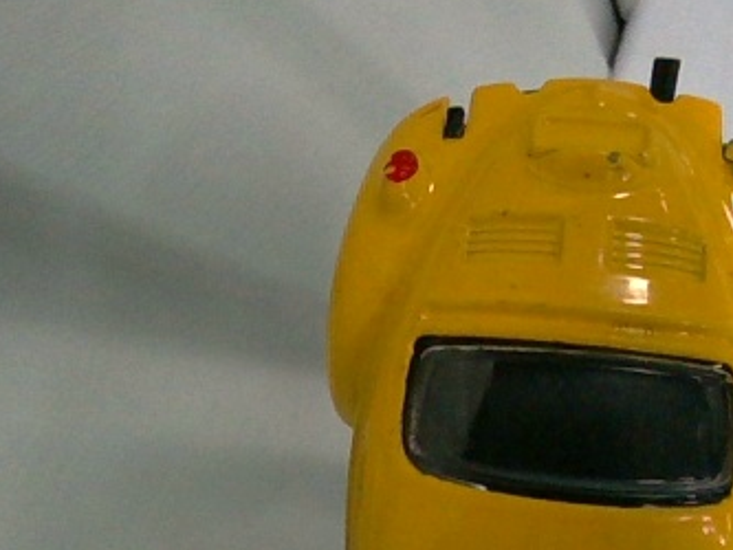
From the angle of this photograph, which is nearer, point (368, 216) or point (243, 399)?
point (368, 216)

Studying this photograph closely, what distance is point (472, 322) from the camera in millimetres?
74

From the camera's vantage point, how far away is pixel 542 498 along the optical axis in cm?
6.9

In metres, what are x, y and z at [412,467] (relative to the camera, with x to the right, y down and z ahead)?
(0.004, 0.016, 0.072)

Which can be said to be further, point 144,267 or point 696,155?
point 144,267

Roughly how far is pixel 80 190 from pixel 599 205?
0.340 feet

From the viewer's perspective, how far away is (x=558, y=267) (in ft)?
0.24

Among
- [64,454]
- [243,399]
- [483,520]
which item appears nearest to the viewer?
[483,520]

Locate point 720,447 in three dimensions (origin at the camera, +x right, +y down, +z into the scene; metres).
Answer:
(0.029, 0.014, 0.069)

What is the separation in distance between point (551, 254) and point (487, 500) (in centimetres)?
2.2

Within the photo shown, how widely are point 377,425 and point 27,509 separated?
0.367 feet

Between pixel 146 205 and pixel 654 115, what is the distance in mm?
107

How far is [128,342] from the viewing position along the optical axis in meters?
0.17

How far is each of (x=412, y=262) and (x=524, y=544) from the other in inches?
1.08

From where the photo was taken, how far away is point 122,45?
0.488 ft

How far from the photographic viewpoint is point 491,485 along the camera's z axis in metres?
0.07

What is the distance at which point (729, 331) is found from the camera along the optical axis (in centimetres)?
7.2

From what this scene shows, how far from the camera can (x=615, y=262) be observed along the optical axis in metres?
0.07

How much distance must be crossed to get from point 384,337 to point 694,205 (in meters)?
0.03

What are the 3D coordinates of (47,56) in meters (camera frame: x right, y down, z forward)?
(-0.047, -0.032, 0.139)

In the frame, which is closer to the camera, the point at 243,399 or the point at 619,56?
the point at 243,399

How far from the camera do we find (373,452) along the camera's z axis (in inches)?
2.89

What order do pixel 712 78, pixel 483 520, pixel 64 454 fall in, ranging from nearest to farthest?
pixel 483 520 < pixel 64 454 < pixel 712 78
